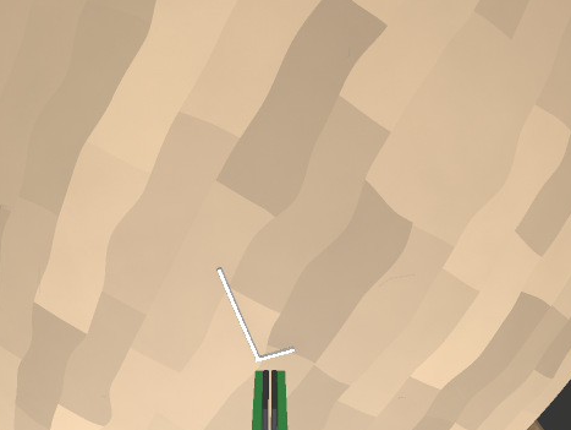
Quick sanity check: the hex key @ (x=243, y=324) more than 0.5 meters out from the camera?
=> No.
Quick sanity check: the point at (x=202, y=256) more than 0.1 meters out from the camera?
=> Yes.
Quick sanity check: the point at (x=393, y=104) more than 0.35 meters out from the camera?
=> No.
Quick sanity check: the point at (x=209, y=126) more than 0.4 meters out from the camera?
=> No.
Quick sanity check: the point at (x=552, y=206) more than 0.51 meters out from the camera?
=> No.
